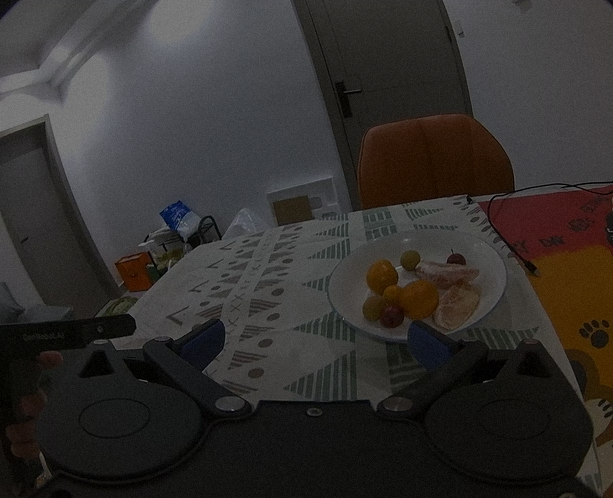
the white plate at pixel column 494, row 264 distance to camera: 28 cm
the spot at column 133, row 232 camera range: 219 cm
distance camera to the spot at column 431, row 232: 37 cm
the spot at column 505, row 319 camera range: 24 cm
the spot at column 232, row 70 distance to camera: 150 cm
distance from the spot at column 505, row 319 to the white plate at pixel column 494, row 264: 7 cm
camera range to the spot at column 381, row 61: 137 cm
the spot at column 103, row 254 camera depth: 226 cm
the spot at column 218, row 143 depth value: 176 cm
